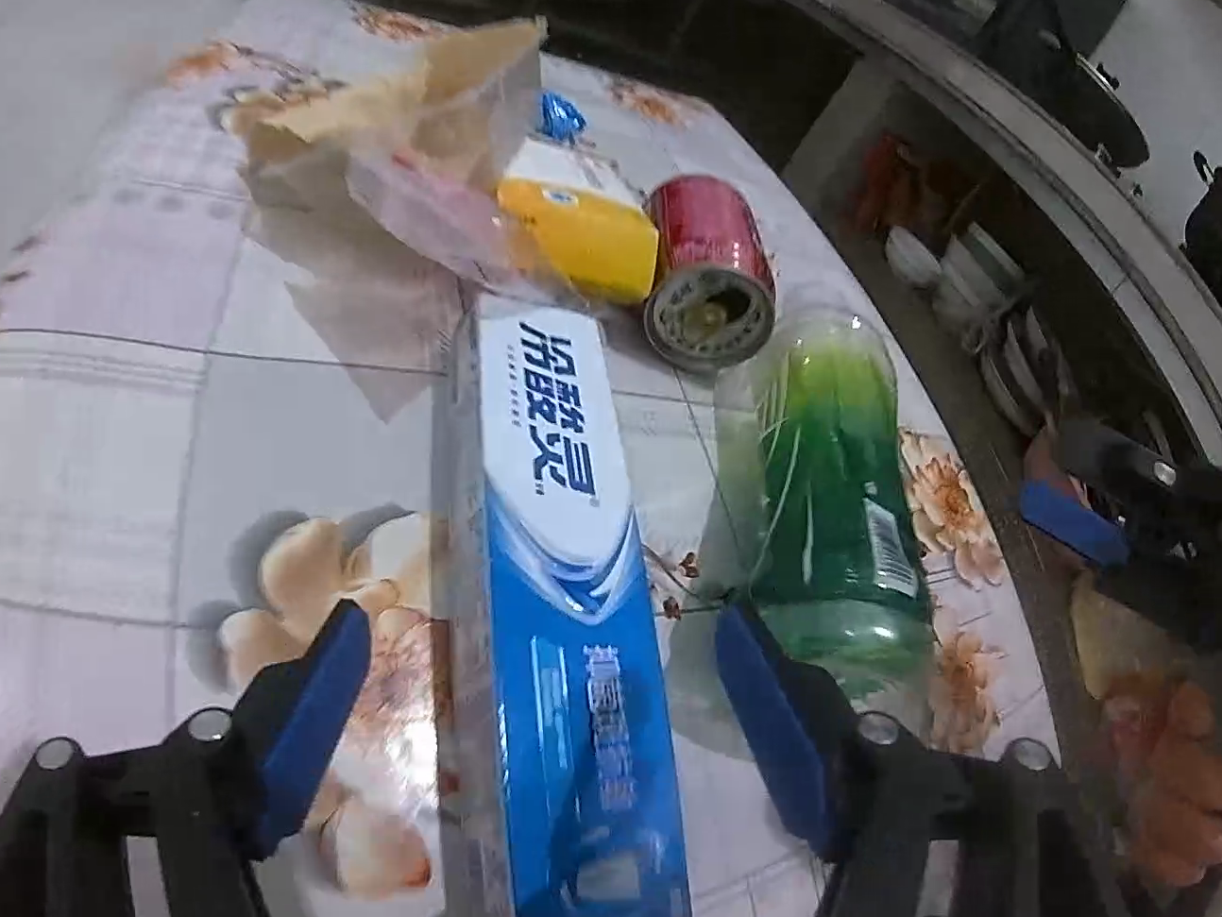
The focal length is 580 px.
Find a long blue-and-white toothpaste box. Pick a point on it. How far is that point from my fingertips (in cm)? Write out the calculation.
Where the fingertips would meet: pixel (536, 617), depth ≈ 13.1 cm
Long blue-and-white toothpaste box: pixel (564, 732), depth ≈ 12.3 cm
Forward = object depth − fingertip depth = 12.3 − 13.1 = -0.8 cm
Right of the fingertips ≈ 0.6 cm
Down from the fingertips ≈ 2.6 cm
Distance = √(forward² + right² + down²) = √((-0.8)² + 0.6² + 2.6²) = 2.8 cm
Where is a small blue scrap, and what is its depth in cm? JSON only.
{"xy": [564, 123], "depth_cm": 30.5}
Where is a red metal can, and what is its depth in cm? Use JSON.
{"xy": [711, 310], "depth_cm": 23.8}
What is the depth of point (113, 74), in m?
0.222
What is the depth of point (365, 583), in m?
0.161
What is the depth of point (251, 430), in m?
0.171
